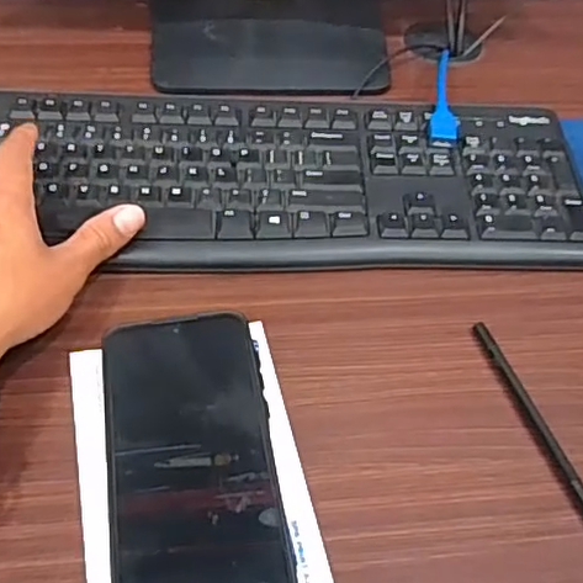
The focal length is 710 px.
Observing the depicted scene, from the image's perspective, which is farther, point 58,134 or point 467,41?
point 467,41

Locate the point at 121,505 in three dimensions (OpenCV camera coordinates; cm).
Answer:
(-7.9, 9.9, 32.8)

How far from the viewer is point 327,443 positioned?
0.37 meters

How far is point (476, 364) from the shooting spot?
40.2 cm

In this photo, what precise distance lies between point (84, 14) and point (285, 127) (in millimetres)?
244

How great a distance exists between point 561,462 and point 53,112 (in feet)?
1.29

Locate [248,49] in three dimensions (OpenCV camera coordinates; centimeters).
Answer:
(-3.5, -19.4, 57.2)

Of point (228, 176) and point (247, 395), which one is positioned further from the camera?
point (228, 176)

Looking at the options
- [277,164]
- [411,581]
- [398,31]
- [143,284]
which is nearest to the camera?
[411,581]

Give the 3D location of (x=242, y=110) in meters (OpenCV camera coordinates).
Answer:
(-0.035, -0.129, 0.506)

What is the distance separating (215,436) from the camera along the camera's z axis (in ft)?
1.16

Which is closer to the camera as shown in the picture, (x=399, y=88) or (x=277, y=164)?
(x=277, y=164)

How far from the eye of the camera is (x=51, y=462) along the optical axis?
1.170 feet

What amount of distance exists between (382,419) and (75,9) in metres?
0.46

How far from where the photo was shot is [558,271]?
0.45 m

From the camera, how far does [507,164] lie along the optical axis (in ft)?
1.58

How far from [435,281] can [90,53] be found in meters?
0.34

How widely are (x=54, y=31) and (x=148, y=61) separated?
9.2 cm

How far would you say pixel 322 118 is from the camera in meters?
0.50

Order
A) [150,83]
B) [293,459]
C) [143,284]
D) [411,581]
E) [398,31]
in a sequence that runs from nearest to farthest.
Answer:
[411,581], [293,459], [143,284], [150,83], [398,31]

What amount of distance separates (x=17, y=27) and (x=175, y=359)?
0.37 metres

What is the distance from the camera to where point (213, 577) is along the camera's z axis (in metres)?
0.31

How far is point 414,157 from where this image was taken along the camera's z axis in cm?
48.2
